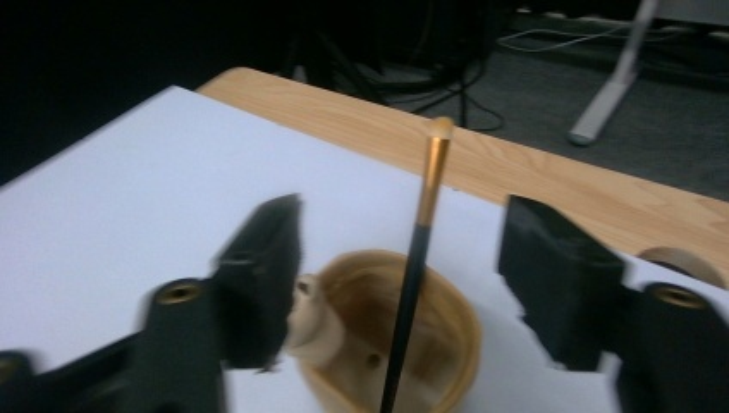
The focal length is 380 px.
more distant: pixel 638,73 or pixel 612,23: pixel 612,23
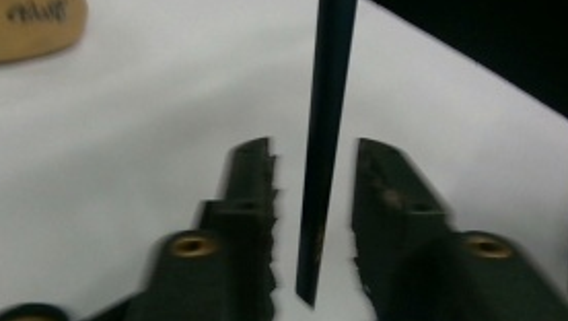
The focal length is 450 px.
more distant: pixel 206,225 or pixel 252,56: pixel 252,56
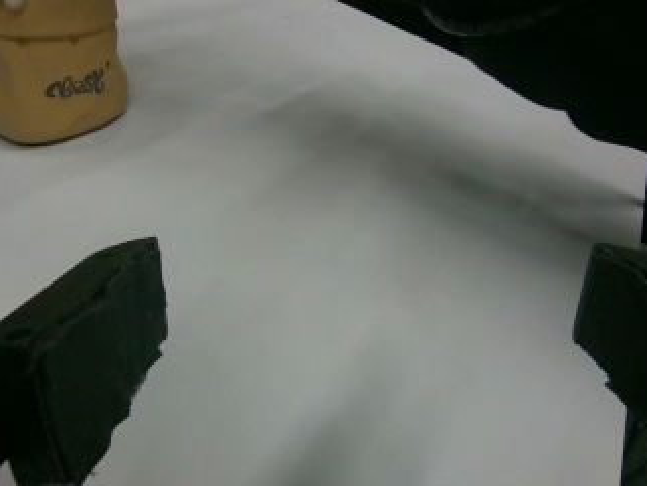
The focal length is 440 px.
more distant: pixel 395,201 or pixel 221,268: pixel 395,201
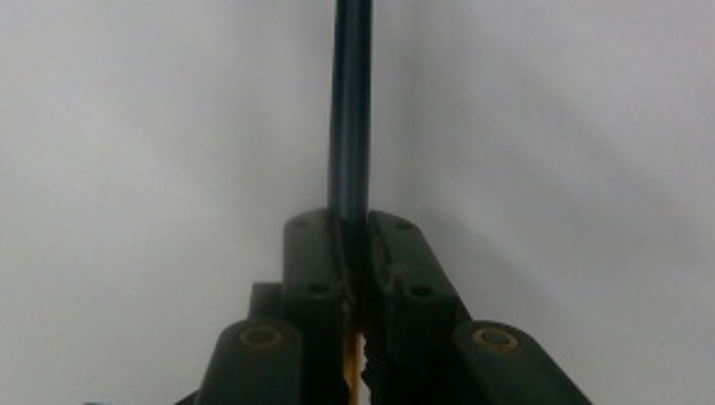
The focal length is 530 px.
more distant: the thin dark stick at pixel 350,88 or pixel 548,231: pixel 548,231
